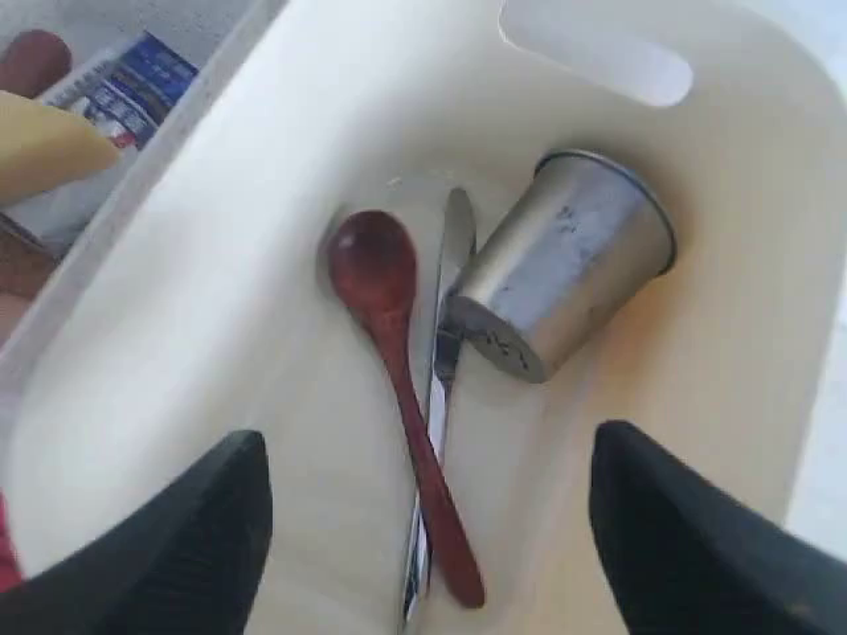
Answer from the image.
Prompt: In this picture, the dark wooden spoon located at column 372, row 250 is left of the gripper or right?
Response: left

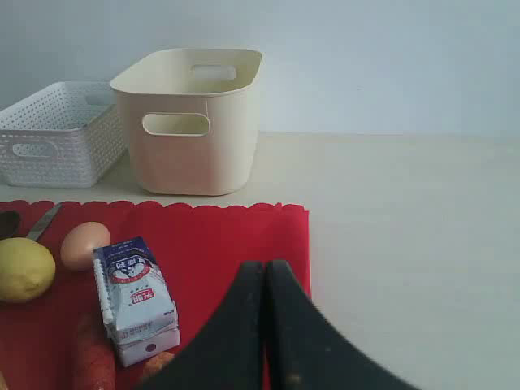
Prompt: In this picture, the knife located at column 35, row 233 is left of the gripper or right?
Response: left

